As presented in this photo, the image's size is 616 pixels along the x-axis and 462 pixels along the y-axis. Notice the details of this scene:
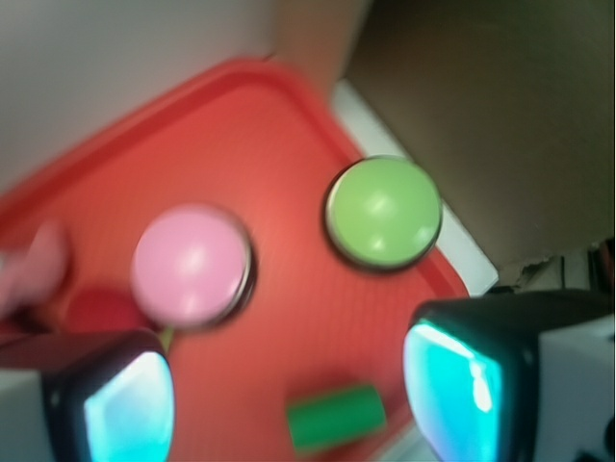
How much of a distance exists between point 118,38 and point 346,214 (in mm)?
195

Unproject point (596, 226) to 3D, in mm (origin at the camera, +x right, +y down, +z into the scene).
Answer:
(185, -5, 176)

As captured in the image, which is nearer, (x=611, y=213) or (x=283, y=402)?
(x=611, y=213)

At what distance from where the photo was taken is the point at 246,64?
26.8 cm

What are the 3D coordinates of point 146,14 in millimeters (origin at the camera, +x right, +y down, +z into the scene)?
(-98, -148, 200)

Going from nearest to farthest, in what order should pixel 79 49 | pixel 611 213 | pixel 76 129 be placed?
pixel 611 213 < pixel 79 49 < pixel 76 129

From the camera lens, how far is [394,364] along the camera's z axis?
0.767ft

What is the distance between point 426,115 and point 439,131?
0.016 metres

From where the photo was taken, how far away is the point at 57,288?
0.222 m

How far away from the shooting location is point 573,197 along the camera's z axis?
0.592 ft

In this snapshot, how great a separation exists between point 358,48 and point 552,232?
0.675 ft

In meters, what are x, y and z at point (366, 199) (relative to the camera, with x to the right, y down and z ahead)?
(0.050, -0.024, 0.214)

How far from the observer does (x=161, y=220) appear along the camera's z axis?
0.209 metres

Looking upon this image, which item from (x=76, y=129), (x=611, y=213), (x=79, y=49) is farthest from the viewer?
(x=76, y=129)

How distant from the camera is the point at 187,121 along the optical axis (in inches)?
10.49

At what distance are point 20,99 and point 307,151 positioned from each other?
0.210 meters

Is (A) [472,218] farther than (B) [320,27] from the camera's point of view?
Yes

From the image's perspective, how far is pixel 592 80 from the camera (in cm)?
13.8

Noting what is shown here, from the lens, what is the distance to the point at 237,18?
0.784 feet

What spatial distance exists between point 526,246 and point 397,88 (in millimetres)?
158

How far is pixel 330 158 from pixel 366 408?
0.190m

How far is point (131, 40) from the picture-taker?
8.21 inches

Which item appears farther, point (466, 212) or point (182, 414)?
point (466, 212)
